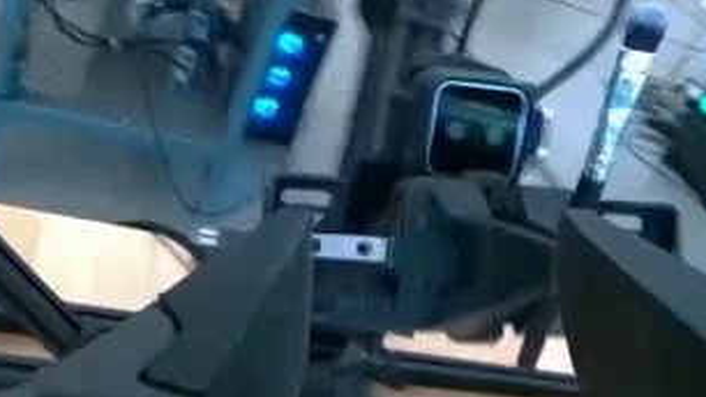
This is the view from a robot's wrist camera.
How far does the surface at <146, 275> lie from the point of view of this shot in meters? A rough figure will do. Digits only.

0.7

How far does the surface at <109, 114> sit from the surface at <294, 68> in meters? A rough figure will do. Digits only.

0.5

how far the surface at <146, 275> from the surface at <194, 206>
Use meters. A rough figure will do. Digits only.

1.4

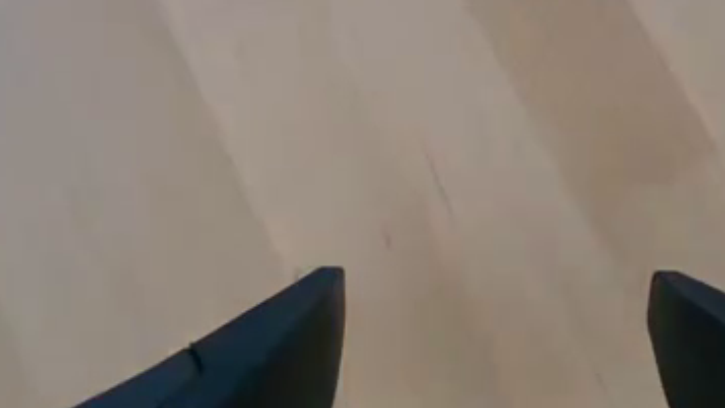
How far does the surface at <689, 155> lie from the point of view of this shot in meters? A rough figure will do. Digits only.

0.2

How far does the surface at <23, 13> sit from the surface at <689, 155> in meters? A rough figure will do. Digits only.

0.2

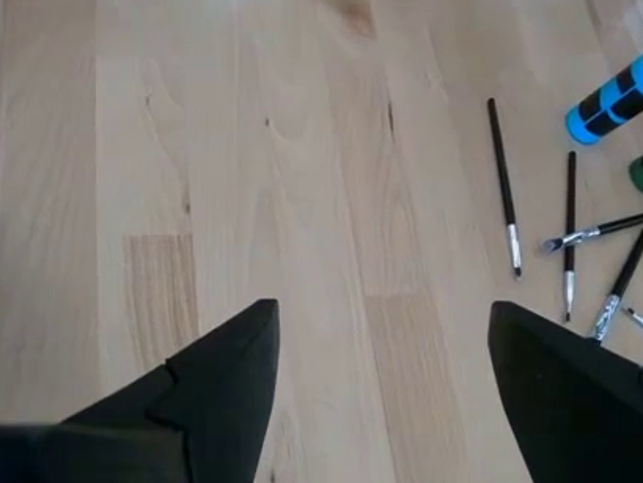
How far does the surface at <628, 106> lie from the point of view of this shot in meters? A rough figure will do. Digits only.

0.4

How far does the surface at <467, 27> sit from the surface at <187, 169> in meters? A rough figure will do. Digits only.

0.3

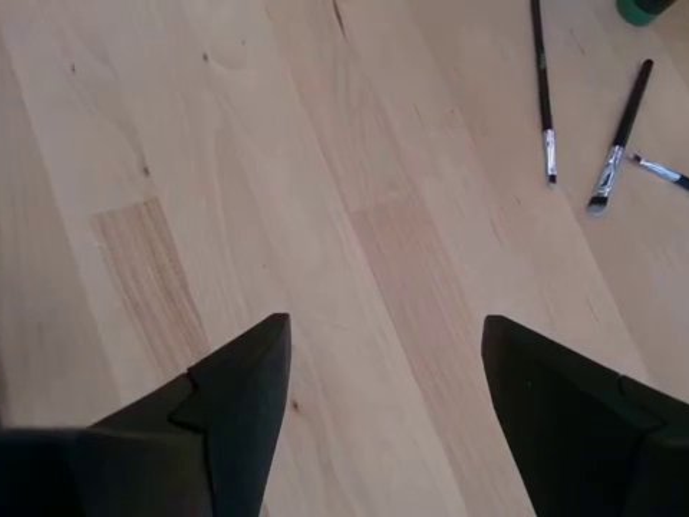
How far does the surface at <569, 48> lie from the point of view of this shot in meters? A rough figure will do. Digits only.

0.3

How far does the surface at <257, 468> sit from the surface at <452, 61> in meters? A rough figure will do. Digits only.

0.3

